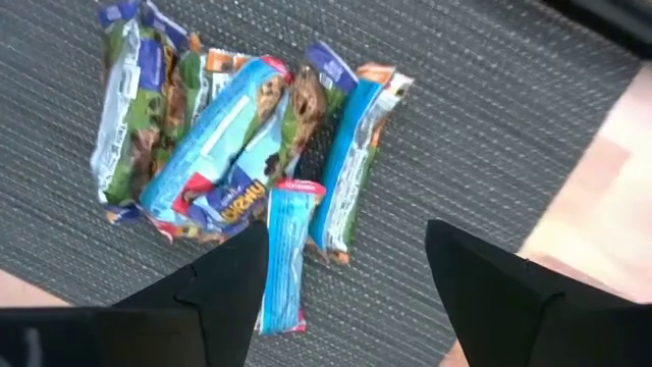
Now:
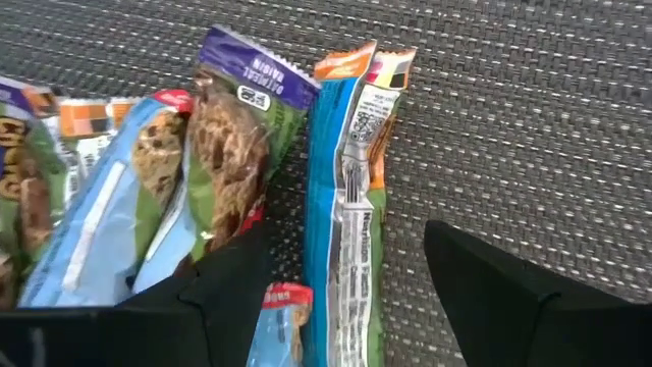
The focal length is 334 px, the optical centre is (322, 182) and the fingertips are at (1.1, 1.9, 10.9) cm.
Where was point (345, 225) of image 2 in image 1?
[352, 160]
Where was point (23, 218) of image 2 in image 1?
[167, 109]
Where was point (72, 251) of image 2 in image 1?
[209, 136]
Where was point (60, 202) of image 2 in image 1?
[192, 106]
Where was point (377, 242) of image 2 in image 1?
[366, 173]
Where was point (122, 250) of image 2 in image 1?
[234, 142]
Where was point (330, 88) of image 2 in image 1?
[363, 84]
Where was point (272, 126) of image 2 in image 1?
[330, 98]
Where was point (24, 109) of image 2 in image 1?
[178, 43]
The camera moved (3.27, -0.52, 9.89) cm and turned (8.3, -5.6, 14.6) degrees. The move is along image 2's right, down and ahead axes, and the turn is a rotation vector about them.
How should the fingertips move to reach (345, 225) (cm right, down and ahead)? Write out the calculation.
Same point in image 1: (352, 160)
Lens distortion: small
Without the rotation = (352, 160) rotated by (-8.3, 5.6, -14.6) degrees = (385, 197)
Shift in x = 385 − 345 = 40 px
Pixels from centre = 385 − 322 = 63 px
Depth = (focal length × move right − pixels from centre × move ahead) ÷ shift = (334 × 3.27 − 63 × 9.89) ÷ 40 = (1092.18 − 623.07) ÷ 40 = 469.11 ÷ 40 = 11.7 cm
Right of the camera = (x − centre x) × depth ÷ focal length = (345 − 322) × 11.7 ÷ 334 = 0.8 cm
Down from the camera = (y − centre y) × depth ÷ focal length = (225 − 182) × 11.7 ÷ 334 = 1.5 cm
From the fingertips = (right, down, depth) − fingertips = (0.8, 1.5, 11.7) − (1.1, 1.9, 10.9) = (-0.3, -0.4, 0.8) cm
Between the fingers? maybe
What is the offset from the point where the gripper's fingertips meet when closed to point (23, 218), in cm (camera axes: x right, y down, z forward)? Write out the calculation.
Same point in image 1: (167, 109)
Lens distortion: small
Without the rotation = (167, 109) rotated by (-8.3, 5.6, -14.6) degrees = (200, 195)
Shift in x = 200 − 23 = 177 px
Pixels from centre = 200 − 322 = -122 px
Depth = (focal length × move right − pixels from centre × move ahead) ÷ shift = (334 × 3.27 − (-122) × 9.89) ÷ 177 = (1092.18 − (-1206.58)) ÷ 177 = 2298.76 ÷ 177 = 13.0 cm
Right of the camera ≈ -11.8 cm
Down from the camera ≈ 1.4 cm
From the fingertips = (right, down, depth) − fingertips = (-11.8, 1.4, 13.0) − (1.1, 1.9, 10.9) = (-12.9, -0.5, 2.1) cm
Between the fingers? no
